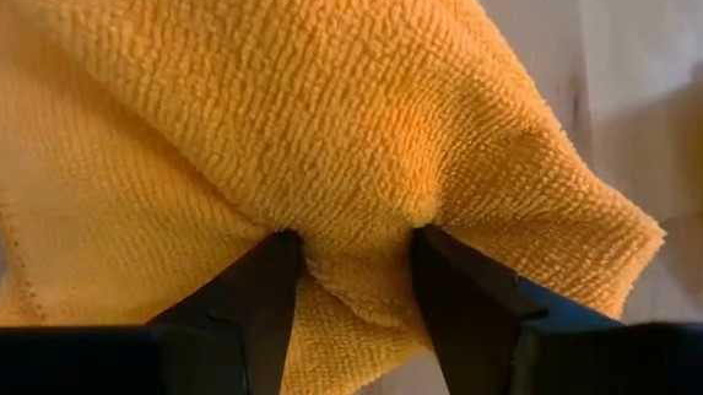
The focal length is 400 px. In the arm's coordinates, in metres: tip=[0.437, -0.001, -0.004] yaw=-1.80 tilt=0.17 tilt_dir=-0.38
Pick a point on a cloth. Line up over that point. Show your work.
Cloth: at (350, 248)
Where the gripper would land: (359, 242)
Gap right in the image: about -0.004 m
Gap up in the image: about 0.002 m
Image right, in the arm's axes = (cos(yaw), sin(yaw)) = (cos(-1.80), sin(-1.80)) = (-0.227, -0.974)
Image up, in the arm's axes = (-sin(yaw), cos(yaw)) = (0.974, -0.227)
Move = gap right * image right + gap up * image up = -0.004 * (-0.227, -0.974) + 0.002 * (0.974, -0.227) = (0.003, 0.003) m
Goal = tip + move = (0.437, -0.001) + (0.003, 0.003) = (0.440, 0.002) m
Distance to move = sqrt(0.003^2 + 0.003^2) = 0.004 m
Lined up to begin with (within 0.02 m)? 0.004 < 0.02, so yes
